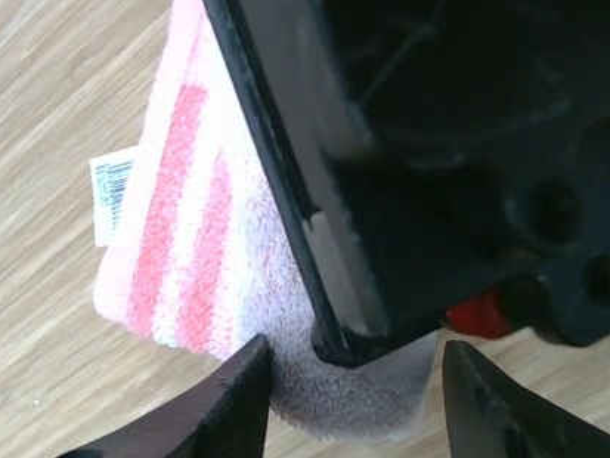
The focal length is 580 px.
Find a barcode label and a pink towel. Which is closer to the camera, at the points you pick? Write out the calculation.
Barcode label: pixel (111, 170), depth ≈ 20.2 cm
Pink towel: pixel (200, 275), depth ≈ 15.8 cm
Comparison: 15.8 < 20.2
Closer to the camera: pink towel
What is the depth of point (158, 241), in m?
0.16
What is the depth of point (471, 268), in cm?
3.7
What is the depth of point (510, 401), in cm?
10.4
